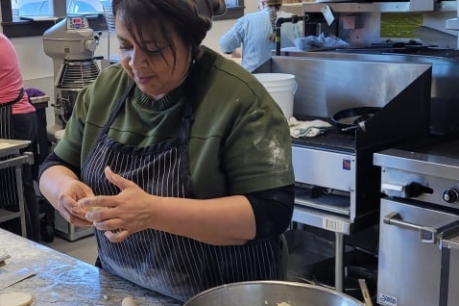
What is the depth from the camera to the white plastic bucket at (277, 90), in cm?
321.3
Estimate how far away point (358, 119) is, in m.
3.16
